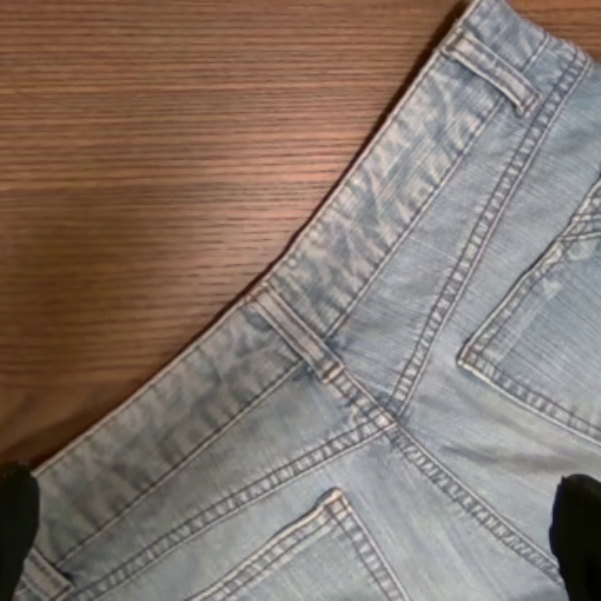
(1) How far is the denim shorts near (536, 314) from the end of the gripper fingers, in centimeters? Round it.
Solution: Estimated at 23 cm.
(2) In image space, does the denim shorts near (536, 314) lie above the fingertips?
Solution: Yes.
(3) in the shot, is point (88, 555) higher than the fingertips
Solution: No.
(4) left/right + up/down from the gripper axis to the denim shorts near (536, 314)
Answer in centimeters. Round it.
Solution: You'd move 13 cm right and 6 cm down.
